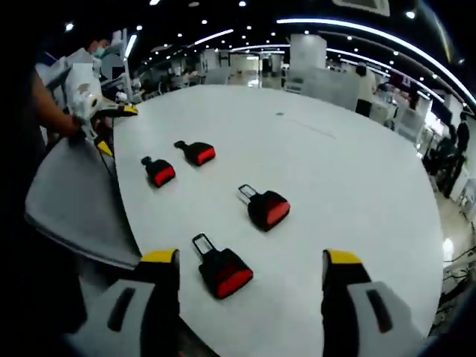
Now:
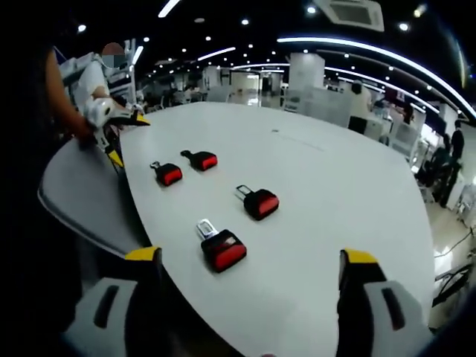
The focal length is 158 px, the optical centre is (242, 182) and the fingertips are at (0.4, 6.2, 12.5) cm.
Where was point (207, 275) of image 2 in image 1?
[209, 301]
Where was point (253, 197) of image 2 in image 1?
[260, 202]
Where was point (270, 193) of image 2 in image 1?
[279, 197]
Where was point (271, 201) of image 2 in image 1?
[281, 208]
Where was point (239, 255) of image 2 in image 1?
[245, 280]
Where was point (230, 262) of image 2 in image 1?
[234, 288]
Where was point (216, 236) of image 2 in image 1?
[216, 257]
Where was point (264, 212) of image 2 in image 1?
[273, 221]
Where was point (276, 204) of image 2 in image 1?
[286, 210]
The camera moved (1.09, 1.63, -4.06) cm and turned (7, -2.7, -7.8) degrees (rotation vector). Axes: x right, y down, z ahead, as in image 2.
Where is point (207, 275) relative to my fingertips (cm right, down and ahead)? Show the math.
Same point in image 1: (209, 301)
Lens distortion: too large to triangulate
Estimated depth: about 17.8 cm
Right of the camera: about -4.7 cm
Down from the camera: about 12.3 cm
Offset = (right, down, depth) - fingertips = (-4.7, 12.3, 17.8) - (0.4, 6.2, 12.5) = (-5.1, 6.1, 5.3) cm
Would the fingertips close on that exact spot? no
